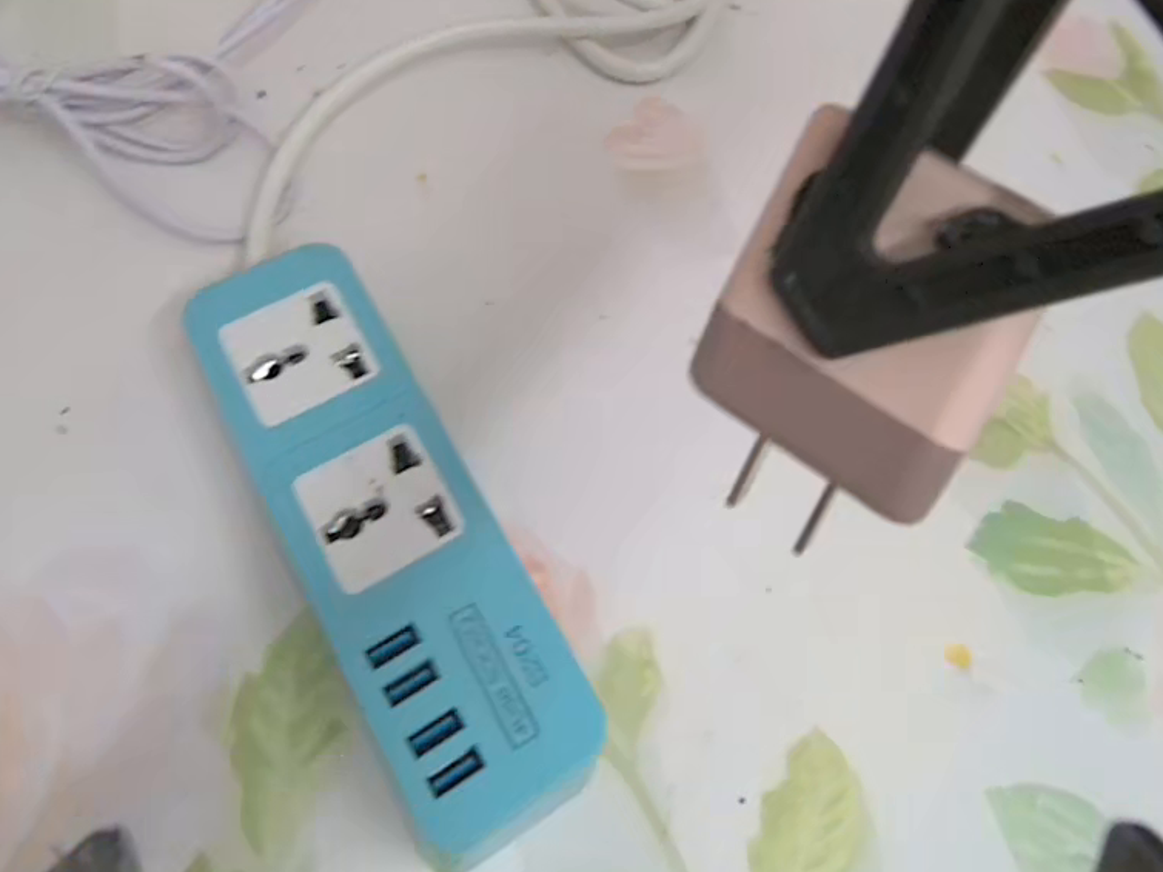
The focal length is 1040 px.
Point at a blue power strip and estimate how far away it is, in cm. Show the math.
Location: (461, 672)
Opposite edges: (270, 261), (532, 821)
Span in the image = sqrt((532 - 270)**2 + (821 - 261)**2) = 618 px
Real span ~ 16.1 cm
Depth = focal length * real span / span in the image = 1040 * 16.1 / 618 = 27.1 cm
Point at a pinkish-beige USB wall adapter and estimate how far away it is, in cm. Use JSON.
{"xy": [881, 416], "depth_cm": 14.5}
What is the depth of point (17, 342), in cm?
31.4
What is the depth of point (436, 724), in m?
0.24
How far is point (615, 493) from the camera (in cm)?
31.4
